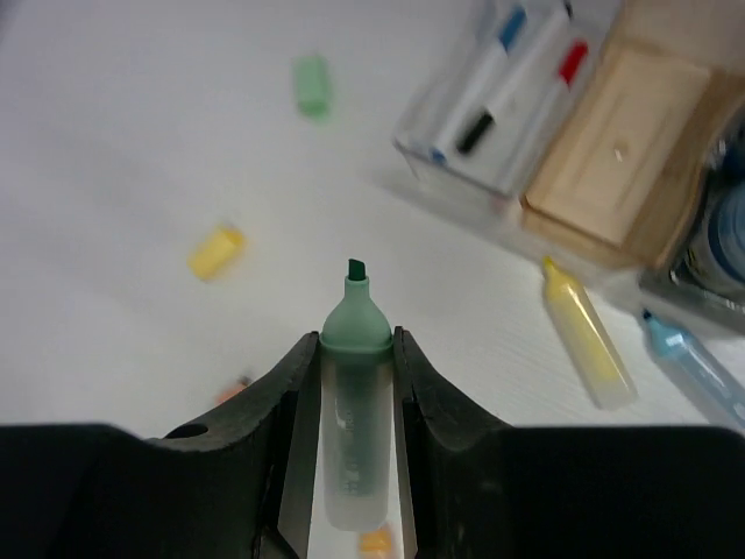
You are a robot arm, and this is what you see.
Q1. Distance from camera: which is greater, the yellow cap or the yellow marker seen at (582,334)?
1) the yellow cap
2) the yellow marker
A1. 1

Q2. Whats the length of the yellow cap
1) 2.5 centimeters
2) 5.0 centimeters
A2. 2

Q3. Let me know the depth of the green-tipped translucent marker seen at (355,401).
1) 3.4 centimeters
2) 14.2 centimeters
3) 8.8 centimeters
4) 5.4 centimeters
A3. 2

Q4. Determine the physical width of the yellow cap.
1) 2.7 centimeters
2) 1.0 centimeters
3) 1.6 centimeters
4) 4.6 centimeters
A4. 1

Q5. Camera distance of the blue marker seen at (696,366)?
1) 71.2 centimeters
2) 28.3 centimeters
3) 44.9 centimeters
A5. 2

